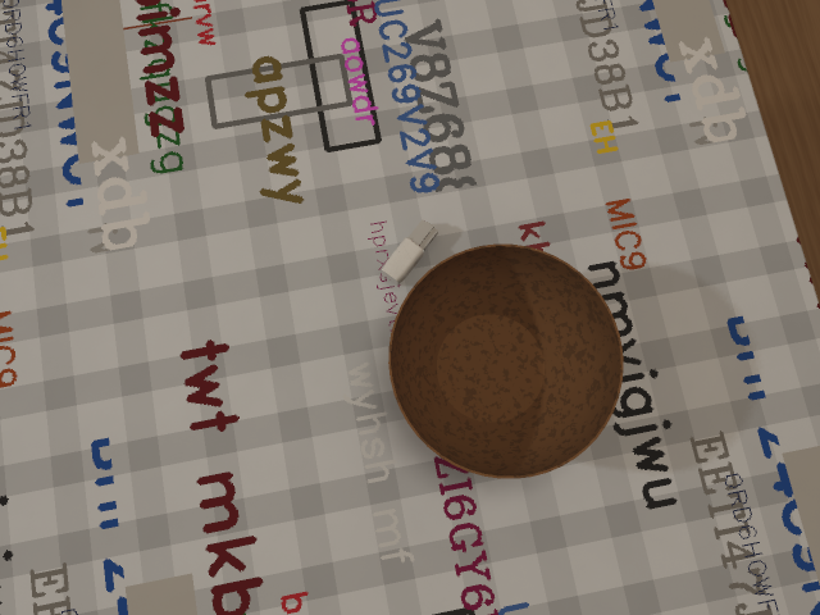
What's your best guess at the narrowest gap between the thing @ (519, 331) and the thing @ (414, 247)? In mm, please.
around 28 millimeters
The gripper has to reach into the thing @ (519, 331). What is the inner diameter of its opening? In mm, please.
around 113 millimeters
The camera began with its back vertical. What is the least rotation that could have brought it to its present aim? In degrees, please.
around 80 degrees
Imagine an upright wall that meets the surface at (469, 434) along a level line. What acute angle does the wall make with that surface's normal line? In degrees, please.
around 55 degrees
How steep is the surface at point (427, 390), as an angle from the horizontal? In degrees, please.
around 54 degrees
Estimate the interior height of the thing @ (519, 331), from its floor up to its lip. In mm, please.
around 56 millimeters
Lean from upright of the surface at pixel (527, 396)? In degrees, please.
around 89 degrees
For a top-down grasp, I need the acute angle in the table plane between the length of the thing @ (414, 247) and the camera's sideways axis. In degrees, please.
around 53 degrees
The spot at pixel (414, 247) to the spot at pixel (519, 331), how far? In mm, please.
around 78 millimeters
